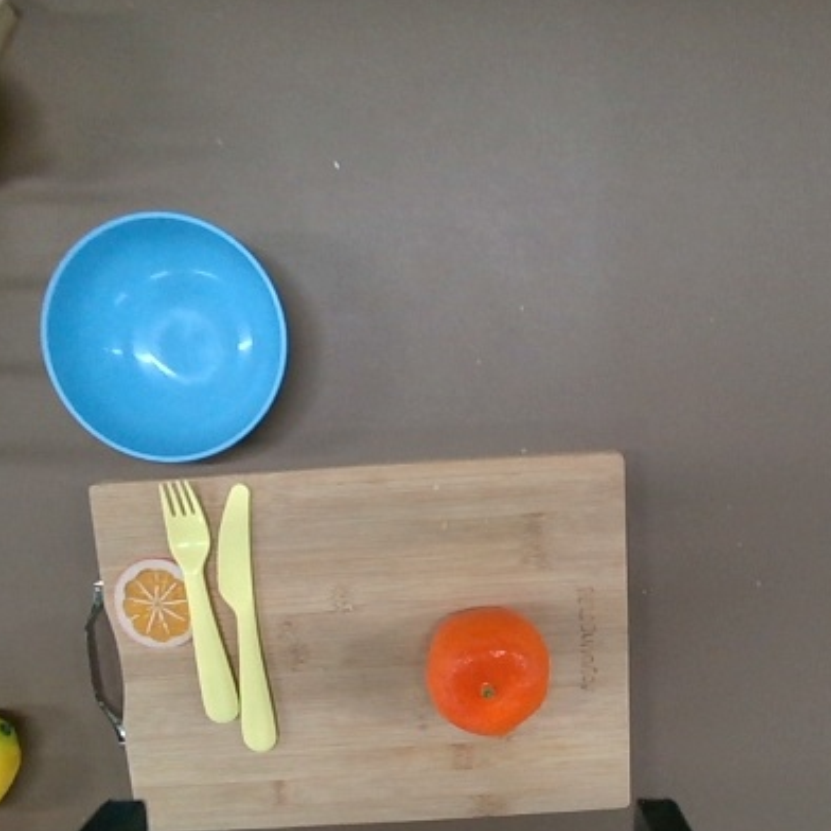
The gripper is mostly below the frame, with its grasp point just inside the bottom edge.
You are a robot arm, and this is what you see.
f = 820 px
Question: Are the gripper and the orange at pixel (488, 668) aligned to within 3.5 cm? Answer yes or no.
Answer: no

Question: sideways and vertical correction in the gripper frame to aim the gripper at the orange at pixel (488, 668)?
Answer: 3.4 cm right and 5.5 cm down

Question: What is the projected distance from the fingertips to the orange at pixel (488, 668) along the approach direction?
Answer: around 29.7 cm

